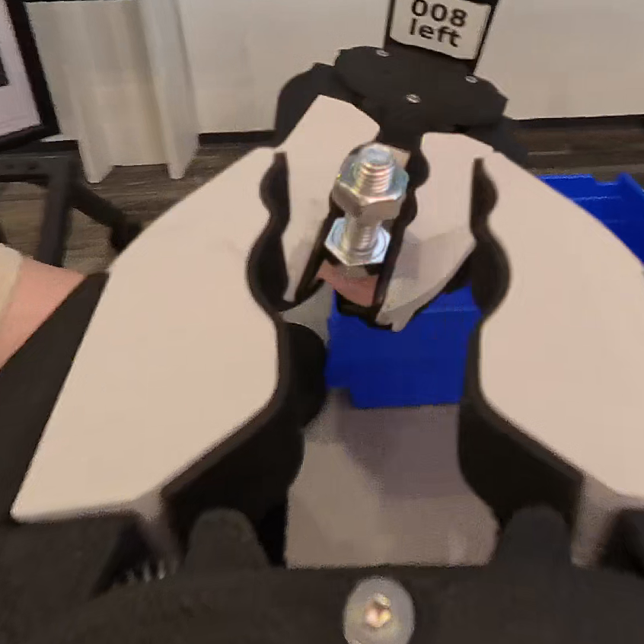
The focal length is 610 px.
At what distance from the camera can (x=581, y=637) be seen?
0.176 feet

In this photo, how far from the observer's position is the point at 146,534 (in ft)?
0.233

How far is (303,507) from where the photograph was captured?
0.447m

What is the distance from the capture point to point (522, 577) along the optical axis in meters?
0.057

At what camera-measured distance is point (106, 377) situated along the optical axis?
0.083m

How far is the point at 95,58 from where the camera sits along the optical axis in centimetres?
257.3

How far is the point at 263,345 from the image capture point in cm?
8.5

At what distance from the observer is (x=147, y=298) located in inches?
3.67

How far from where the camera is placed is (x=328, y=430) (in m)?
0.494
